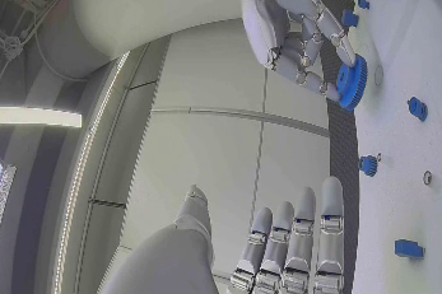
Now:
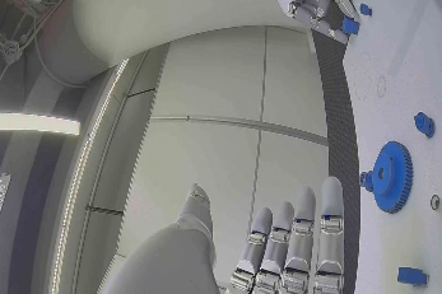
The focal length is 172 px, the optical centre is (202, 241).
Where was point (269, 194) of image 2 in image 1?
[271, 184]
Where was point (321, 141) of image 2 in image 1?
[322, 132]
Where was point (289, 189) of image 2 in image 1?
[291, 179]
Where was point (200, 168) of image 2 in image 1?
[202, 159]
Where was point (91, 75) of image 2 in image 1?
[92, 69]
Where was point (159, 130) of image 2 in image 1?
[161, 122]
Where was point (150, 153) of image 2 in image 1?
[153, 145]
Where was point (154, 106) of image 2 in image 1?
[156, 98]
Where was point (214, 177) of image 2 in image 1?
[216, 168]
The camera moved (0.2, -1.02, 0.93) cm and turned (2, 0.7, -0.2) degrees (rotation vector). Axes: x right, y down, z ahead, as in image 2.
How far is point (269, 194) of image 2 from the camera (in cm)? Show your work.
Same point in image 1: (271, 184)
Lens distortion: too large to triangulate
Depth ≈ 86.2 cm
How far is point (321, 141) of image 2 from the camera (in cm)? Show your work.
Same point in image 1: (322, 132)
Lens distortion: too large to triangulate
Depth ≈ 78.3 cm
